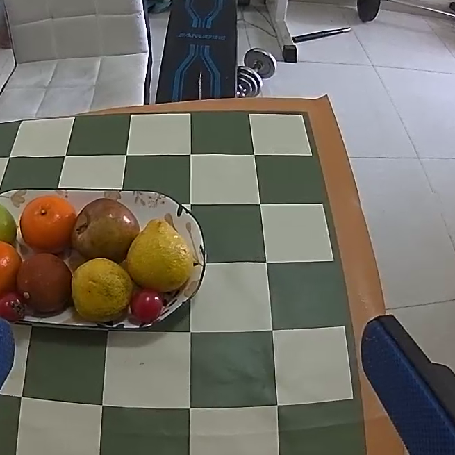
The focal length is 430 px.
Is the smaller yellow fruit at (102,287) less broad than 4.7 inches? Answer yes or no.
yes
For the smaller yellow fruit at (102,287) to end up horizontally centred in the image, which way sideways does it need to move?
right
